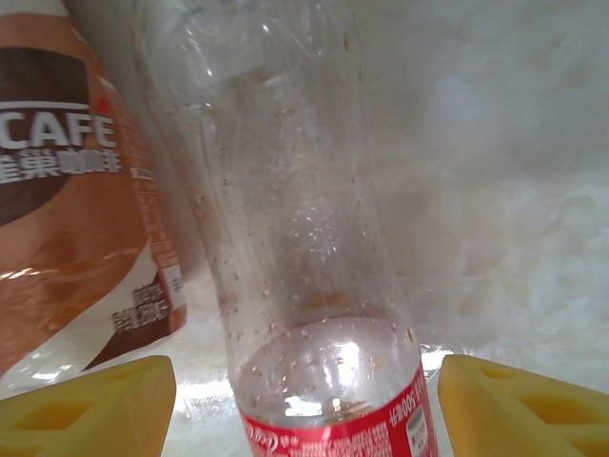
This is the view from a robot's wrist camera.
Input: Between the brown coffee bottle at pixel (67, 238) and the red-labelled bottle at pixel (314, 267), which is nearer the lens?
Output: brown coffee bottle
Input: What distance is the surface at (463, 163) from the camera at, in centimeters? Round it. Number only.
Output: 14
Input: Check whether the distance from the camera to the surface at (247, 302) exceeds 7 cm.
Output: yes
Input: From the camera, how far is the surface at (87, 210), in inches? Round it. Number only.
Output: 4
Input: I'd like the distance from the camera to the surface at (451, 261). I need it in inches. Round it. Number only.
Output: 6
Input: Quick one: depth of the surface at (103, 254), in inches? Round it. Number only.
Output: 4
